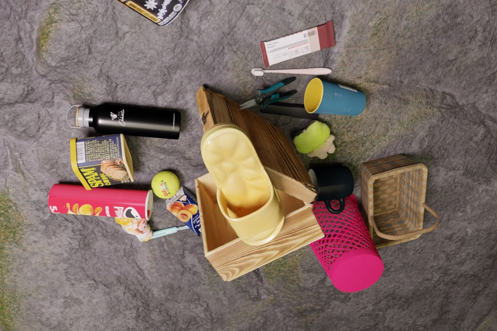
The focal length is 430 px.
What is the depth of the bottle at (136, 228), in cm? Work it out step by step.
Edges: (115, 217), (150, 239)
Real size across the view ~ 10.1 cm
Size in pixels = sqrt((150 - 115)**2 + (239 - 217)**2) = 41 px
Distance from the camera = focal length * real size / size in pixels = 430 * 10.1 / 41 = 105.9 cm
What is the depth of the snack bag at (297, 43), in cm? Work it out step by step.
Edges: (261, 54), (334, 32)
Real size across the view ~ 16.0 cm
Size in pixels = sqrt((334 - 261)**2 + (54 - 32)**2) = 76 px
Distance from the camera = focal length * real size / size in pixels = 430 * 16.0 / 76 = 90.5 cm
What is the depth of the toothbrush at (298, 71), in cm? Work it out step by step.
Edges: (251, 72), (331, 71)
Real size across the view ~ 17.6 cm
Size in pixels = sqrt((331 - 251)**2 + (72 - 71)**2) = 80 px
Distance from the camera = focal length * real size / size in pixels = 430 * 17.6 / 80 = 94.6 cm
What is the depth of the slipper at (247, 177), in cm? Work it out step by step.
Edges: (211, 128), (270, 241)
Real size across the view ~ 21.3 cm
Size in pixels = sqrt((270 - 211)**2 + (241 - 128)**2) = 127 px
Distance from the camera = focal length * real size / size in pixels = 430 * 21.3 / 127 = 72.1 cm
